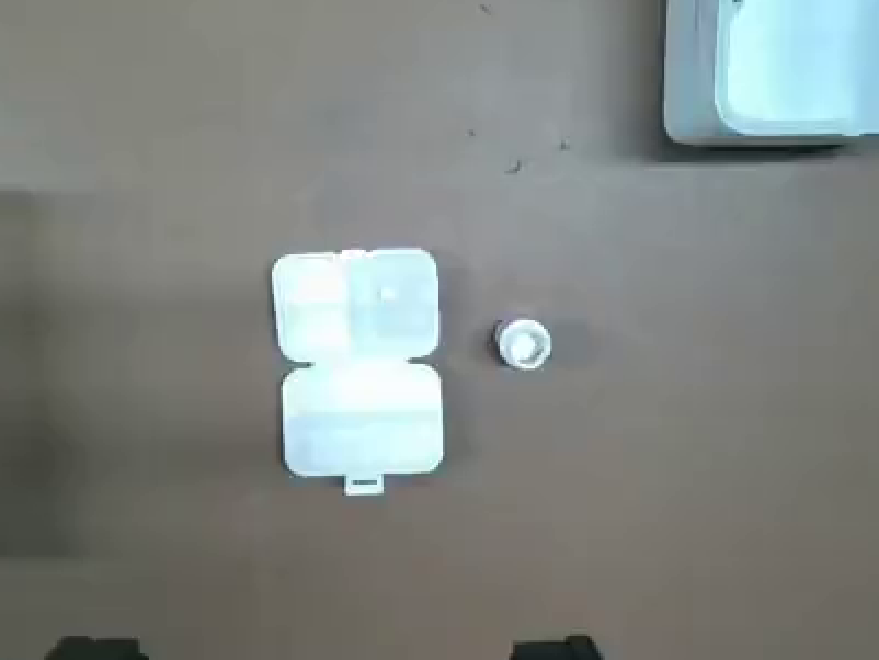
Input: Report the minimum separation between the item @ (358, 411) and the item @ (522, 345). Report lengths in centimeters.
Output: 3.9
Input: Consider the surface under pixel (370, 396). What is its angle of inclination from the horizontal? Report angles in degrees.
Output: 3
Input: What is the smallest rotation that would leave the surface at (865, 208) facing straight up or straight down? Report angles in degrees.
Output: 0
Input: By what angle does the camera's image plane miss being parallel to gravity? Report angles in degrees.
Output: 82
